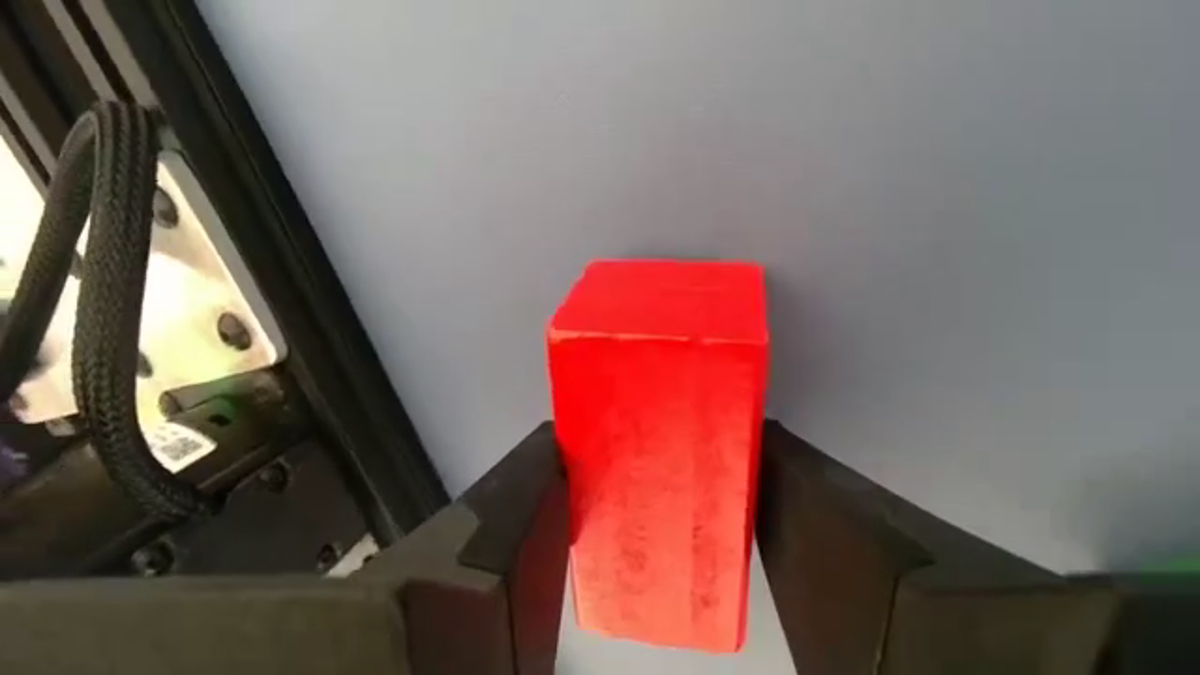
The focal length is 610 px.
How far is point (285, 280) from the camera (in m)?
0.133
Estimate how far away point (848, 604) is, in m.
0.067
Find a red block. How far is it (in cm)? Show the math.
Location: (657, 336)
Edge pixels: (563, 453), (758, 458)
Span in the image = √((758 - 563)² + (458 - 453)²) = 195 px
Real span ≈ 2.7 cm
Depth = focal length · real span / span in the image = 610 · 2.7 / 195 = 8.4 cm
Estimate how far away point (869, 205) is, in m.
0.088
